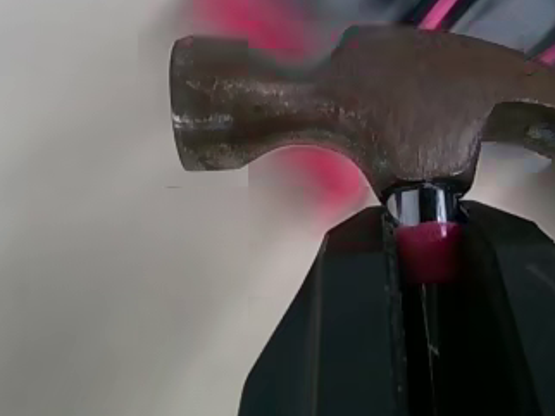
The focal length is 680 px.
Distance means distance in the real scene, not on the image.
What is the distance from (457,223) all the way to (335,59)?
0.028m

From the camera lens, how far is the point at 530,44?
18.6cm

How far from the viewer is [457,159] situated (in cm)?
9.0

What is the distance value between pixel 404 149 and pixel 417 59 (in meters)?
0.013

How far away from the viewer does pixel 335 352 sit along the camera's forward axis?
0.066 meters

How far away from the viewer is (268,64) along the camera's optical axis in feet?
0.308

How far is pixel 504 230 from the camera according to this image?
0.084 meters

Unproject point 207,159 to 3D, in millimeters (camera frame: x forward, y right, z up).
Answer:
(99, -10, 7)

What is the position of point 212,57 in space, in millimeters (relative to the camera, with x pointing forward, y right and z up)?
(94, -9, 21)

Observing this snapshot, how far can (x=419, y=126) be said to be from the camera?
0.091 meters

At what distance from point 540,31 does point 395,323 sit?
0.487ft

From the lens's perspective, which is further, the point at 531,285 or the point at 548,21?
the point at 548,21

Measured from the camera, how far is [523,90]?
91 millimetres

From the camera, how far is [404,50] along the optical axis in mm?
94

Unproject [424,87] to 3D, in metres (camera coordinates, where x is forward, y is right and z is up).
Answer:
(0.093, 0.021, 0.017)

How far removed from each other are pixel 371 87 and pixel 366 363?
0.043 m

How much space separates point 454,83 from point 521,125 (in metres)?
0.012

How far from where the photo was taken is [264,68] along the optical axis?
0.094 m
